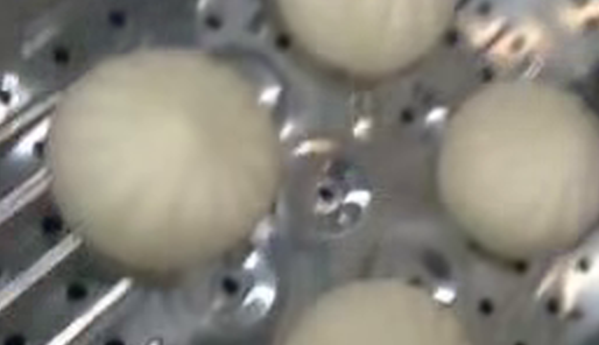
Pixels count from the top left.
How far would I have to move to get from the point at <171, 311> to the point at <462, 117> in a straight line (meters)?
About 0.132 m.

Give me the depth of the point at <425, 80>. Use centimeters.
About 33.4 cm.

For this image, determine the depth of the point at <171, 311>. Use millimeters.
About 290 mm.

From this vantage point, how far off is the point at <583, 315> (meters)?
About 0.314 m.

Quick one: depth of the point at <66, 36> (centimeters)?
About 31.1 cm.

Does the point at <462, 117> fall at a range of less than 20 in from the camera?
Yes.

